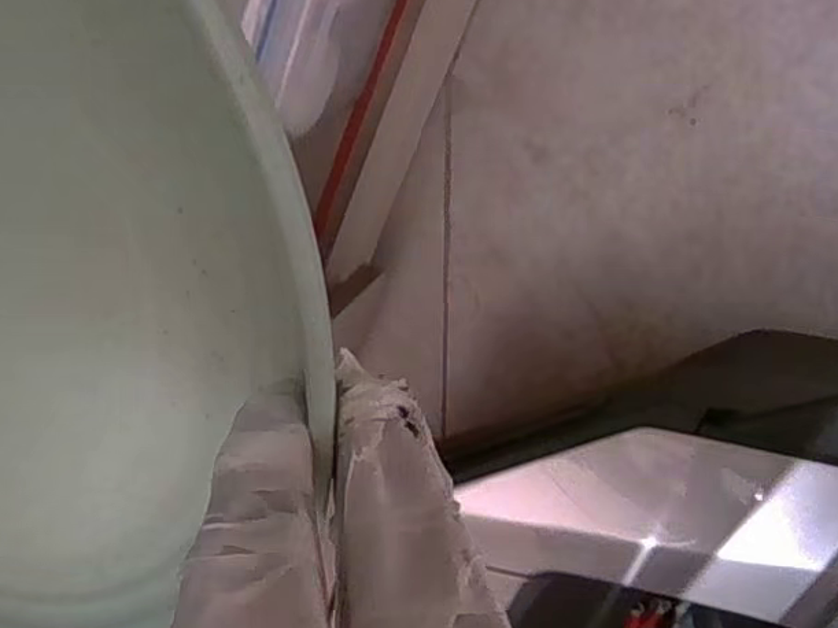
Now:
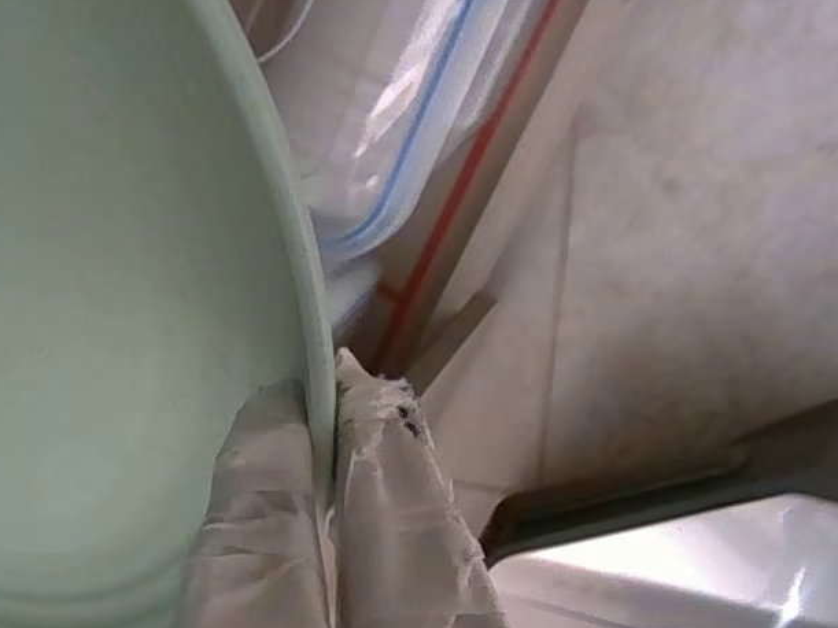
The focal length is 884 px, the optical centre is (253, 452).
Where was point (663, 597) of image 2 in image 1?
[536, 537]
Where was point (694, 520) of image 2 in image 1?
[558, 459]
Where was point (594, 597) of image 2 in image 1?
[473, 542]
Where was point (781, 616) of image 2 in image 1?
[643, 546]
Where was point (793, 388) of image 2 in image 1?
[668, 344]
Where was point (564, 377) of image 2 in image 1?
[458, 347]
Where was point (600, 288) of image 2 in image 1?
[484, 258]
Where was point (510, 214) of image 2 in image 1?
[388, 185]
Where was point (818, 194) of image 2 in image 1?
[674, 155]
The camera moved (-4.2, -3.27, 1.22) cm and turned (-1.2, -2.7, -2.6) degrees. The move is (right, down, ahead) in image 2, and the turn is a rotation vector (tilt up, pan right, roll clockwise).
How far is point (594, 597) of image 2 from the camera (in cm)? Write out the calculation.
Same point in image 1: (473, 542)
Lens distortion: small
Without the rotation = (473, 542) rotated by (1.2, 2.7, 2.6) degrees = (513, 535)
Parallax in x = 513 - 594 = -81 px
Pixels from centre = 513 - 253 = 260 px
Depth = (focal length * move right - pixels from centre * move ahead) / parallax = (884 * (-4.2) - 260 * 1.22) / (-81) = (-3712.8 - 317.2) / (-81) = -4030 / (-81) = 49.8 cm
